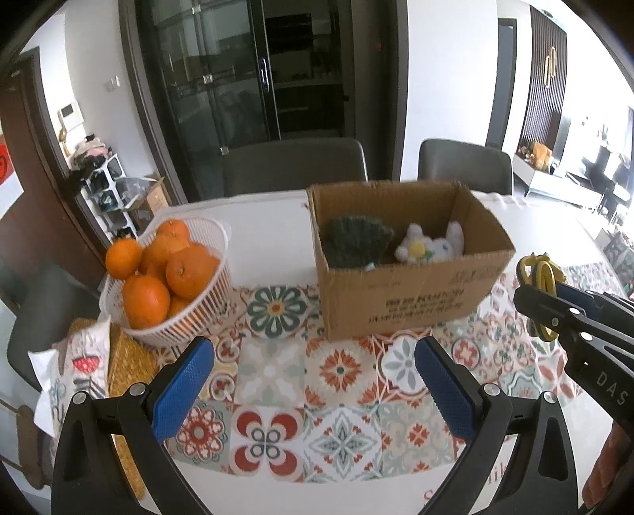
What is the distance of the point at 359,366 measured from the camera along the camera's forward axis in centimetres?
29.7

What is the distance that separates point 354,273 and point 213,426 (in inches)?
10.36

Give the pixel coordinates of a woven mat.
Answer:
(127, 372)

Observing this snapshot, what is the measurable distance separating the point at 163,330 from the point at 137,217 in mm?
1550

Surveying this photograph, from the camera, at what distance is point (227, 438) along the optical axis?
23.9 cm

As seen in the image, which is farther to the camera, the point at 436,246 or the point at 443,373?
the point at 436,246

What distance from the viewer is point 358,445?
228 millimetres

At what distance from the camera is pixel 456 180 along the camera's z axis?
58.8 cm

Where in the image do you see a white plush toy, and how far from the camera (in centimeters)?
(430, 246), 32.9 centimeters

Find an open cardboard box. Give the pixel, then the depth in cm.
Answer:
[400,305], 26.3 cm

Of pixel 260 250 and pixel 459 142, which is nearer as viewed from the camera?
pixel 260 250

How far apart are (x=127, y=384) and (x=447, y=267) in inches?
16.34

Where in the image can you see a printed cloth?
(75, 369)

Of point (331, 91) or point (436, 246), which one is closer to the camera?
point (436, 246)

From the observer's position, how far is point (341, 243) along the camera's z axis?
33.9cm

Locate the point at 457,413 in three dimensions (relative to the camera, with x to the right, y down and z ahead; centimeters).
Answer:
(5.1, 5.2, 6.5)

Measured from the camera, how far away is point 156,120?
1086 millimetres

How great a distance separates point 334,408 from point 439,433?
140 mm

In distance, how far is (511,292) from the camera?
34.1 centimetres

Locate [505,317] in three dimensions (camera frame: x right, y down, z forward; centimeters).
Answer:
(32.3, 8.0, 31.2)

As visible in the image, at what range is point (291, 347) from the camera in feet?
1.062
